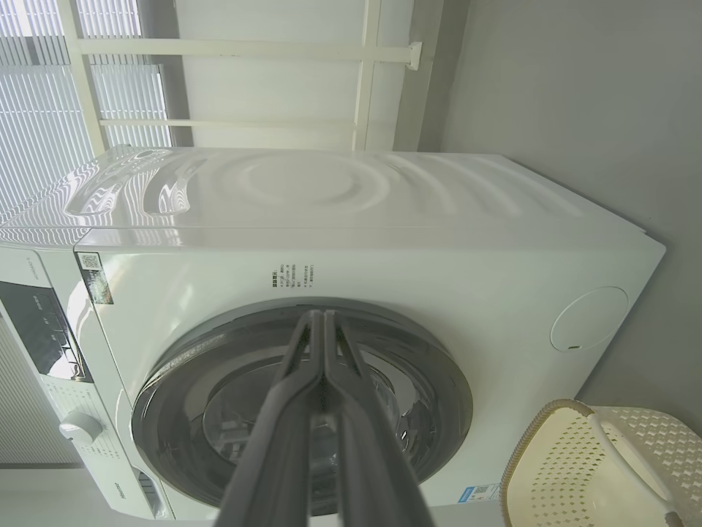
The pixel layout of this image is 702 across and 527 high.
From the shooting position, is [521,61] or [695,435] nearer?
[695,435]

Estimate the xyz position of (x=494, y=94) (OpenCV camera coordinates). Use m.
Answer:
(0.327, -0.390, 0.893)

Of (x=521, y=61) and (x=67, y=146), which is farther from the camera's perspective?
(x=67, y=146)

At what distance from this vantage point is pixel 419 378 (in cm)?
46.1

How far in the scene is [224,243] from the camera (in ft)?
1.261

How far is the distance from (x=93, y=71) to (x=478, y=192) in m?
1.212

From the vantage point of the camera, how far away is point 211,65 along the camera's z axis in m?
1.123

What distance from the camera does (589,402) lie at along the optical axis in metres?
0.571

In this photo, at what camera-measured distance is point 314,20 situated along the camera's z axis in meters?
1.130

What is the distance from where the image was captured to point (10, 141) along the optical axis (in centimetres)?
115.6

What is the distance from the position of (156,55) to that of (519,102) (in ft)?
3.392

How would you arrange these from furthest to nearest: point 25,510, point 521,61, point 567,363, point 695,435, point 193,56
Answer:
point 25,510 > point 193,56 > point 521,61 > point 567,363 > point 695,435

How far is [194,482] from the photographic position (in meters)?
0.504

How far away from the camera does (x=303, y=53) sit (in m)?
1.144

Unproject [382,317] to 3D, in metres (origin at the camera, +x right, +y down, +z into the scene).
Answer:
(0.035, 0.063, 0.420)

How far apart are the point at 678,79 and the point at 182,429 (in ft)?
2.560

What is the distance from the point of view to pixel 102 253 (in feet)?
1.140

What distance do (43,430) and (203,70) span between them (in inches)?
82.05

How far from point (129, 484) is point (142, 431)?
0.229m

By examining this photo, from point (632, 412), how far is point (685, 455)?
0.218ft

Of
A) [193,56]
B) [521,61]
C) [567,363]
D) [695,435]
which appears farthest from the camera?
[193,56]

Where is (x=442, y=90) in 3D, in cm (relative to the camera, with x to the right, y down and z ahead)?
(25.3, -48.7, 108.2)

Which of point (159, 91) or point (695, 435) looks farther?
point (159, 91)
